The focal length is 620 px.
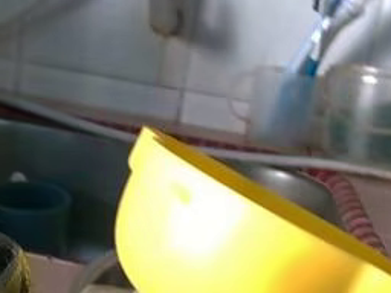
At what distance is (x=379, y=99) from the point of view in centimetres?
57.8

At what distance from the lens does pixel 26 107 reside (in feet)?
2.107

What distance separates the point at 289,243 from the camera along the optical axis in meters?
0.166

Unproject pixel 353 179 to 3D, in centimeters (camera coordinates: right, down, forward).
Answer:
(15.1, 3.2, 58.9)

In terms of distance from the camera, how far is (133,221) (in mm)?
195

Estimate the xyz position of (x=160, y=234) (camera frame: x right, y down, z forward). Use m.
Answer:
(-0.010, 0.026, 0.182)

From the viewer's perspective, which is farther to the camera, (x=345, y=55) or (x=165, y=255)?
(x=345, y=55)

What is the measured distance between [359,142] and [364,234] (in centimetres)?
15.8

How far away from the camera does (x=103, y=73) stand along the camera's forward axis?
0.713 metres

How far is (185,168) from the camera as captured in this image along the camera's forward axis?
18.1cm

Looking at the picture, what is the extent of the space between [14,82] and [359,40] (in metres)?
0.393

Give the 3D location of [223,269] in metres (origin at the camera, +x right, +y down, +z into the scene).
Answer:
(0.008, 0.035, 0.173)

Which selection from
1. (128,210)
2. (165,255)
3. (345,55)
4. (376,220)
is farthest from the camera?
(345,55)

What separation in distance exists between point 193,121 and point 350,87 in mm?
197

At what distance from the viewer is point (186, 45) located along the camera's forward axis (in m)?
0.699

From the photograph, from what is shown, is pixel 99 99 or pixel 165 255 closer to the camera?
pixel 165 255

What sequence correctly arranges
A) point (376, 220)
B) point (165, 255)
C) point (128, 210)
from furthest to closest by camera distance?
point (376, 220) → point (128, 210) → point (165, 255)

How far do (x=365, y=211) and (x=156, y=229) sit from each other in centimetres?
34.6

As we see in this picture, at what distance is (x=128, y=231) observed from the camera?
0.647ft

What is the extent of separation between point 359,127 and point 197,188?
43.6cm

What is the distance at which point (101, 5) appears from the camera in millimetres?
698

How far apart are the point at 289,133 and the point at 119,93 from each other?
204 mm

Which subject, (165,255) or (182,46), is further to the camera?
(182,46)
